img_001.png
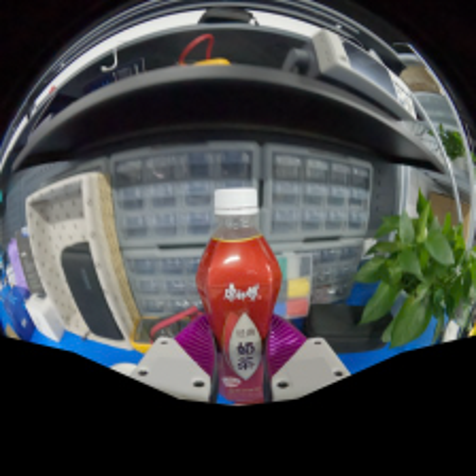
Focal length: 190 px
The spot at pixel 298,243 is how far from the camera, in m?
0.369 m.
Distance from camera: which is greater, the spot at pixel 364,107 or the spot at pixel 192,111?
The spot at pixel 192,111.
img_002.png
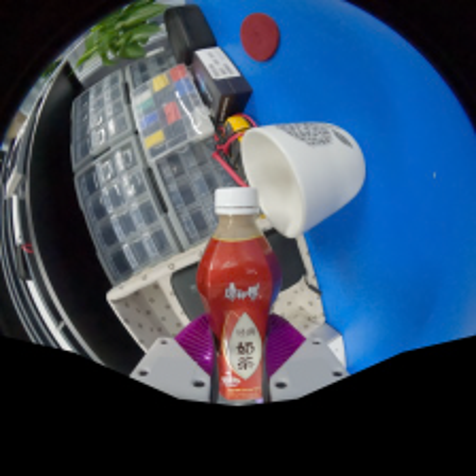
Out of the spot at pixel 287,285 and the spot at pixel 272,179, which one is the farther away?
The spot at pixel 287,285.
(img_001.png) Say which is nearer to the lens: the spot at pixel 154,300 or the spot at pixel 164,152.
The spot at pixel 164,152.
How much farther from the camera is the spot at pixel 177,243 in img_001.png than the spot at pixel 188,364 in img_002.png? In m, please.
0.264 m.
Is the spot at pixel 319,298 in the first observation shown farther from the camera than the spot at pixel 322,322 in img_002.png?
Yes.
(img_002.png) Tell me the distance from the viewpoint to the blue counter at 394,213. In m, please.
0.113 m.
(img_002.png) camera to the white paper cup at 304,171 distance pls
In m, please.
0.097 m.
